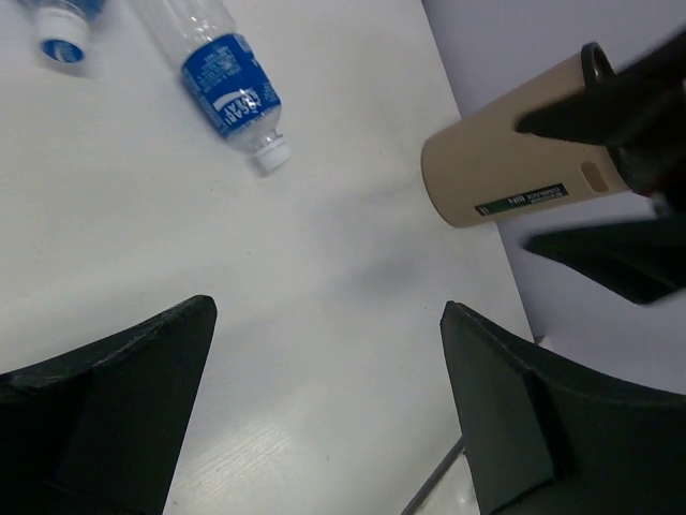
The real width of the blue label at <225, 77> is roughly 61 mm.
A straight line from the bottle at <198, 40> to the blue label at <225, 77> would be 37 mm long.
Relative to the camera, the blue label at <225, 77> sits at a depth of 349 mm.
